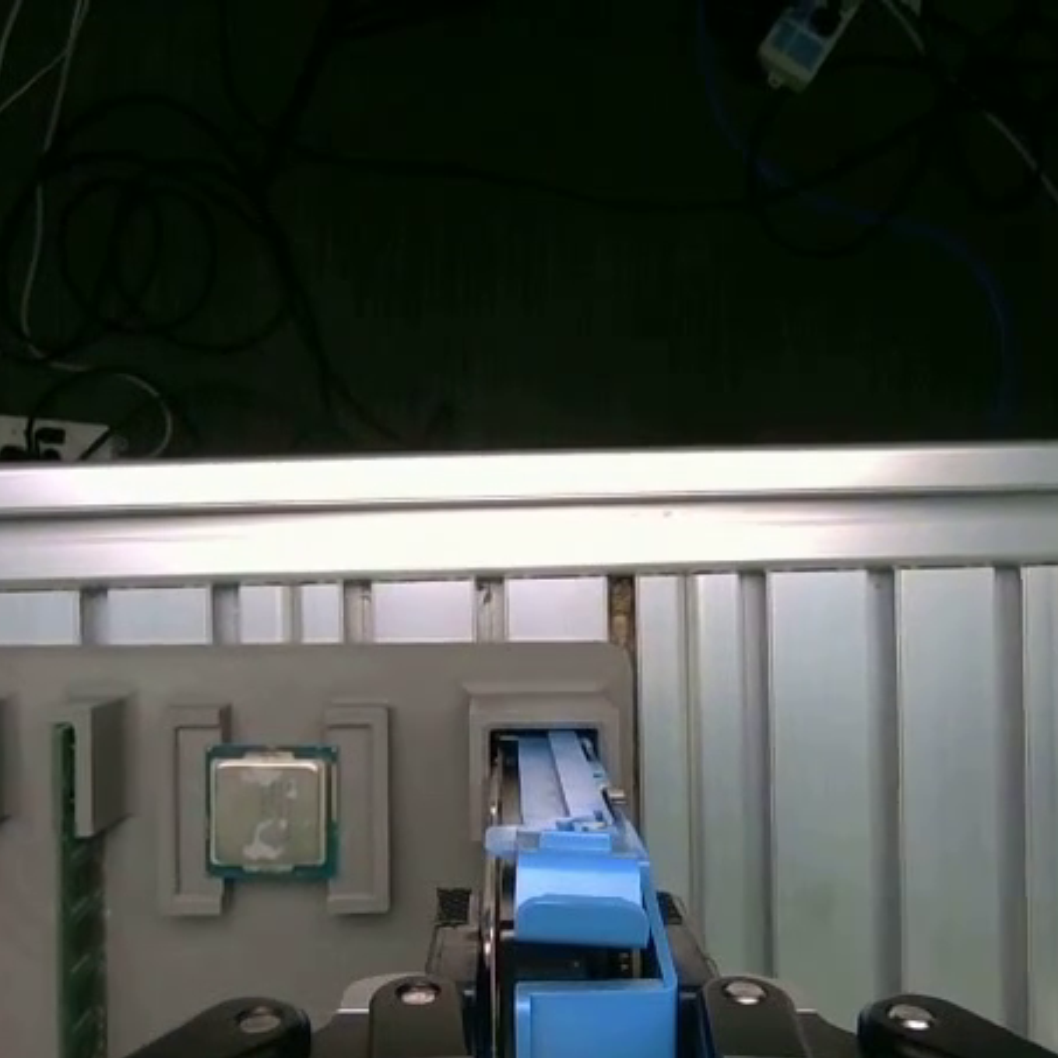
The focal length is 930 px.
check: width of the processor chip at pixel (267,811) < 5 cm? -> yes
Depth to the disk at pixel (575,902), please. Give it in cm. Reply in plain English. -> The camera is separated from the disk at pixel (575,902) by 12.6 cm.
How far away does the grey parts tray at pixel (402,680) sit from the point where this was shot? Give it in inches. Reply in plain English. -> From where the picture was taken, the grey parts tray at pixel (402,680) is about 10.7 in away.
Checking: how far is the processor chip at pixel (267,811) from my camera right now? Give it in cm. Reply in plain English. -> From the viewpoint of this photo, the processor chip at pixel (267,811) is 25.7 cm away.
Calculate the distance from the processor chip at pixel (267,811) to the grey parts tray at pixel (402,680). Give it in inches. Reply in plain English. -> The grey parts tray at pixel (402,680) lies at a distance from the processor chip at pixel (267,811) of about 2.1 in.
